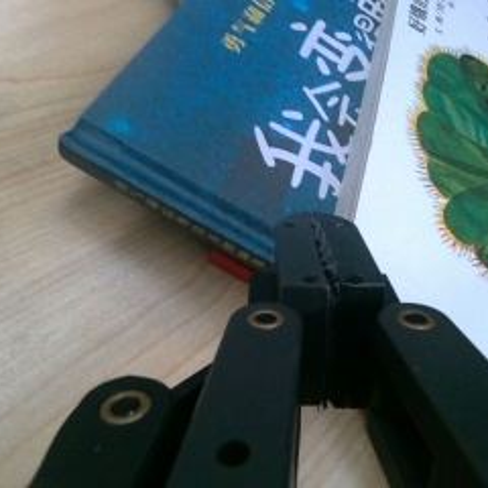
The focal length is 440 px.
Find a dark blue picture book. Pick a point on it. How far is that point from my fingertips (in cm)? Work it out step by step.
Where the fingertips would meet: at (308, 269), depth ~ 11.2 cm
Dark blue picture book: at (212, 133), depth ~ 13.3 cm
Forward = object depth - fingertip depth = 13.3 - 11.2 = 2.1 cm
Right of the fingertips ~ -2.7 cm
Down from the fingertips ~ -4.0 cm
Total distance = sqrt(forward**2 + right**2 + down**2) = sqrt(2.1**2 + (-2.7)**2 + (-4.0)**2) = 5.3 cm
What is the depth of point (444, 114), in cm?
15.1
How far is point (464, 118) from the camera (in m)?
0.156
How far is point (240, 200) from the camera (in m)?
0.127
